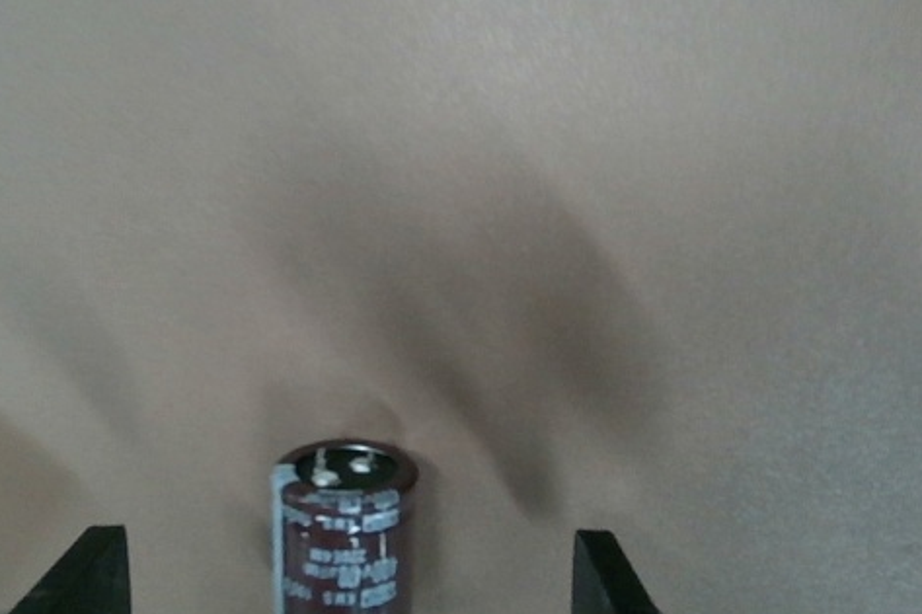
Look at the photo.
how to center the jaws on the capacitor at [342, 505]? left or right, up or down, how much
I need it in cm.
left by 0.1 centimetres; up by 2.0 centimetres
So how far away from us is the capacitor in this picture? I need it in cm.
about 14.8 centimetres
